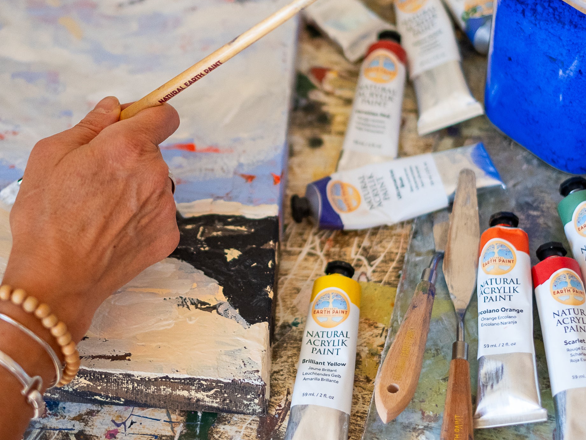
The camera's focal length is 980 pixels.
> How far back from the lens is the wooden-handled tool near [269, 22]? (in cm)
59.0 cm
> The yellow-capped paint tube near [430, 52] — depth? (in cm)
74.1 cm
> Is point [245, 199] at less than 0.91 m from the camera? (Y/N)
Y
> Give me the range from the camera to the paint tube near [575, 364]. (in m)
0.559 m
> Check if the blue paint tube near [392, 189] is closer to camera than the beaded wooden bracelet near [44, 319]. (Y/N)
N
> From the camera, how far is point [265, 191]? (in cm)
66.7 cm
